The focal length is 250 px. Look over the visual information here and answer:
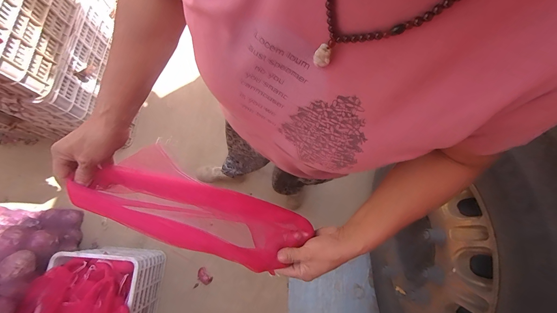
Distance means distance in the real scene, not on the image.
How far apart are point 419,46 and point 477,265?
0.684 m

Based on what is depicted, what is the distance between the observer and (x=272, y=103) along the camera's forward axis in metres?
0.262

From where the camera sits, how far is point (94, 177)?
390 mm

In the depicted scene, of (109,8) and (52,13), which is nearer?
(52,13)

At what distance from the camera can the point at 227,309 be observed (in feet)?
4.002

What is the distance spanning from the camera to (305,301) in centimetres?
123.9

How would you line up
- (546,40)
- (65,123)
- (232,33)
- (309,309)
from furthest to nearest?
(309,309)
(65,123)
(232,33)
(546,40)

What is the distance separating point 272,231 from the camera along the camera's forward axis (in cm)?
41.7

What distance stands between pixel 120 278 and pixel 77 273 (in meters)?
0.165

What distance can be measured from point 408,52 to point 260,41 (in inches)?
4.53

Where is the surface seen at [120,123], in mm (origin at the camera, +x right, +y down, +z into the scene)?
(-230, -48, 371)

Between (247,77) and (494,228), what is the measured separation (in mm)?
644

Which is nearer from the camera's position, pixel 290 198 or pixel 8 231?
pixel 8 231

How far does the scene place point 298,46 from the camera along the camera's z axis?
0.206 metres

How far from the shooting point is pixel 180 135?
1.389 meters

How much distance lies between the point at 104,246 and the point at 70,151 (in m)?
1.151

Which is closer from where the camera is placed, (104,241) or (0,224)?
(0,224)

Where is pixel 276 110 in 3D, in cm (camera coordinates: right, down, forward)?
(-0.2, -4.8, 26.6)

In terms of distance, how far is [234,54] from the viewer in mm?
235

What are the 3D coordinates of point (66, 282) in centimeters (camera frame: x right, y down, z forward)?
(-79.3, 47.2, 94.8)

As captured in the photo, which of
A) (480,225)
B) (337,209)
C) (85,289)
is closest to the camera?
(480,225)

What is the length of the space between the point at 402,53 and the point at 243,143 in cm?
65.1

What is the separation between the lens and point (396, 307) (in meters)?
0.952
